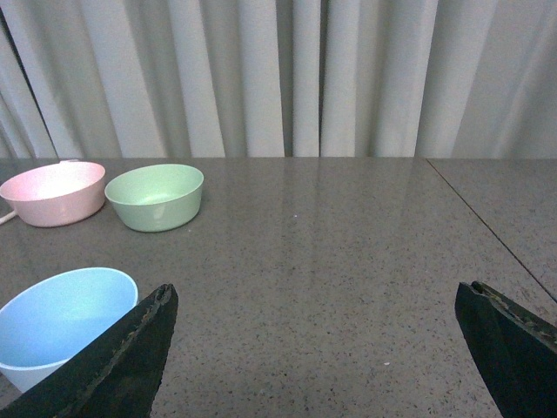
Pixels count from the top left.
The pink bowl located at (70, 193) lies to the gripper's left.
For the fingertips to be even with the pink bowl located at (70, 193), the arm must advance 29.0 cm.
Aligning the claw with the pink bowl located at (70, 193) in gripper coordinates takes 25.7 cm left and 11.6 cm down.
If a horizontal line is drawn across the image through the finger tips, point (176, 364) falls below it.
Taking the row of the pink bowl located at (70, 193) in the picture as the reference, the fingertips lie below it.
